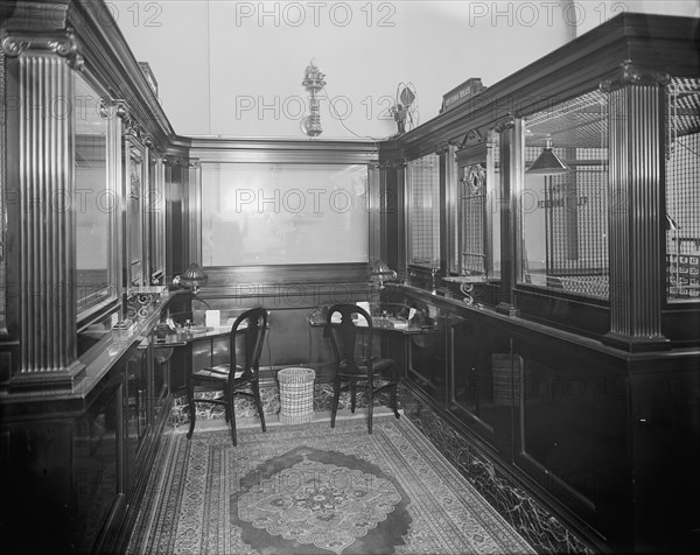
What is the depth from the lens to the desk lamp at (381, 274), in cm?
593.8
